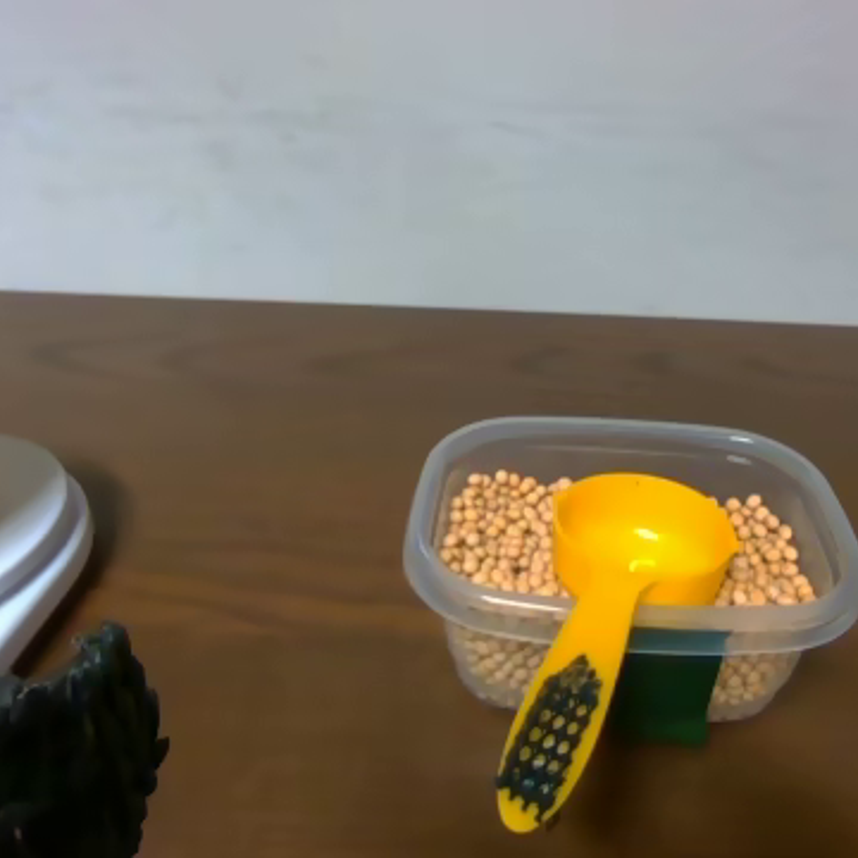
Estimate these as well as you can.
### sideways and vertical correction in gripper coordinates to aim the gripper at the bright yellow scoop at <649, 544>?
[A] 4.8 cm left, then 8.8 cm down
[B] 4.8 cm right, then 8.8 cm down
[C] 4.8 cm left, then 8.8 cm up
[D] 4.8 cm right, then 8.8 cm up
B

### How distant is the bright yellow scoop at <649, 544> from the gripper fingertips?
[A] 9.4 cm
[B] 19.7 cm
B

